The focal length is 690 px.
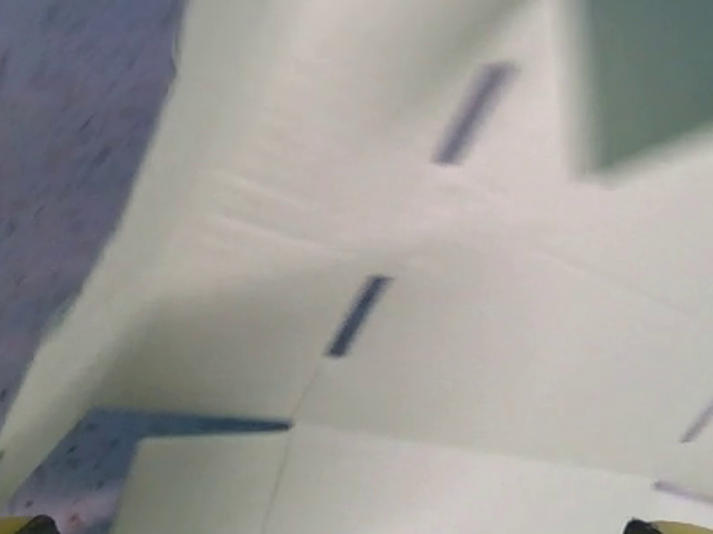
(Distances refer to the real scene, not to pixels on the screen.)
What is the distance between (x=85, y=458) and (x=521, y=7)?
0.150 m

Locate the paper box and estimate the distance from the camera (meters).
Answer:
(473, 465), 0.196 meters

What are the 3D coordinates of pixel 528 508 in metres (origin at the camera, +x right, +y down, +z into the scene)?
(0.053, 0.074, 0.209)

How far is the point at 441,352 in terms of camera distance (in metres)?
0.166

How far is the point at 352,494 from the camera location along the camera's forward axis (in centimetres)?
17.9

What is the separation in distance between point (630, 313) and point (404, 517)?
83 millimetres

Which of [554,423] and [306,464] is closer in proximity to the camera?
[306,464]

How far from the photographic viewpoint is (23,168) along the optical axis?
196mm

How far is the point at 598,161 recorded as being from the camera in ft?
0.355

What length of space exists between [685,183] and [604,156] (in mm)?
73

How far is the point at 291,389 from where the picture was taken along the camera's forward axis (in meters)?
0.154

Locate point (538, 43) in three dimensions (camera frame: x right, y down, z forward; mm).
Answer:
(33, -41, 130)

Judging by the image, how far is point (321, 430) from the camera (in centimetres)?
16.6

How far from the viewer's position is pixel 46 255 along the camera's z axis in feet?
0.626

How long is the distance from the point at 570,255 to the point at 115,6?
168mm

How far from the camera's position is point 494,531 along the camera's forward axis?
0.206 m

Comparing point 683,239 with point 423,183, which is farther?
point 683,239

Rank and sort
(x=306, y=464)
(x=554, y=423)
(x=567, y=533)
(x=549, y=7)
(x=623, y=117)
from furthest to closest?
(x=567, y=533), (x=554, y=423), (x=306, y=464), (x=549, y=7), (x=623, y=117)
